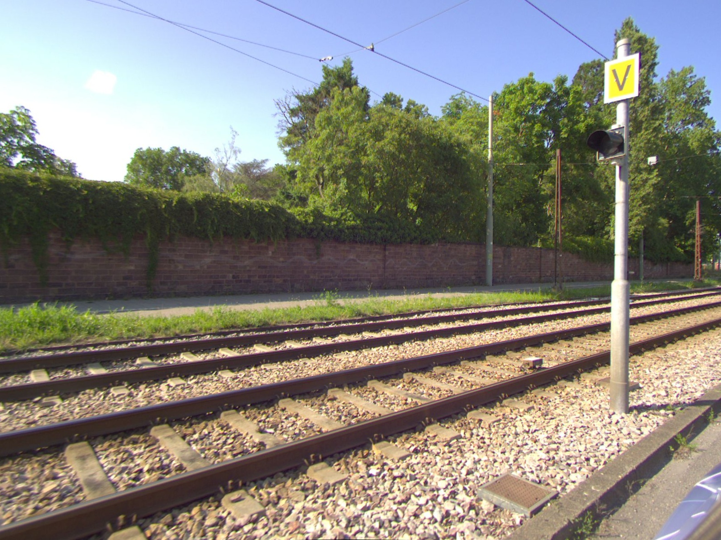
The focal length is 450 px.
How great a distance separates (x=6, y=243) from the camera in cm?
1105

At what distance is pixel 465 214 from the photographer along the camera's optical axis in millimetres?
23008

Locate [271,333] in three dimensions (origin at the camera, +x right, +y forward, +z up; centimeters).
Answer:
(-166, 825, -114)

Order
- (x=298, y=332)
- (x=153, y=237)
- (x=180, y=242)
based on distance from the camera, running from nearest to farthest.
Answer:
(x=298, y=332)
(x=153, y=237)
(x=180, y=242)

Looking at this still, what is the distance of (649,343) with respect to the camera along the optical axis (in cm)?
826

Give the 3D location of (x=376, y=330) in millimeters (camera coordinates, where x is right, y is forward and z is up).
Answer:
(364, 9989, -1288)

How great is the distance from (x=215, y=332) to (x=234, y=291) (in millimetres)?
6695

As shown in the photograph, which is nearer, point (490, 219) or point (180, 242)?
point (180, 242)

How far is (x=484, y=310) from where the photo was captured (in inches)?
561

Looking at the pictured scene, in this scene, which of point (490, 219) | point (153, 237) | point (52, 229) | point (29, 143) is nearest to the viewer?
point (52, 229)

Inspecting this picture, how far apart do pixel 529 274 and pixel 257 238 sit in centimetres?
1998

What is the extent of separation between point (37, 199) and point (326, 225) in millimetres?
9260

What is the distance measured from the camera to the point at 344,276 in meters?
18.8

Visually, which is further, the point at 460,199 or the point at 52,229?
the point at 460,199

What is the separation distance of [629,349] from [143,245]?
12.7 meters

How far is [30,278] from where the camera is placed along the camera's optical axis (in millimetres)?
11554

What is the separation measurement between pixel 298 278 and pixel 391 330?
7892 mm

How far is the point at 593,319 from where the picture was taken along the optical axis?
12417 mm

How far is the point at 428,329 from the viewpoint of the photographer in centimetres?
1053

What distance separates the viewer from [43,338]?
725 cm

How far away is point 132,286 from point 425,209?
13.4 meters

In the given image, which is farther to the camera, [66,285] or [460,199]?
[460,199]

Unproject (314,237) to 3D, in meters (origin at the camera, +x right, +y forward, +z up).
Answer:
(-1.79, 17.44, 1.23)
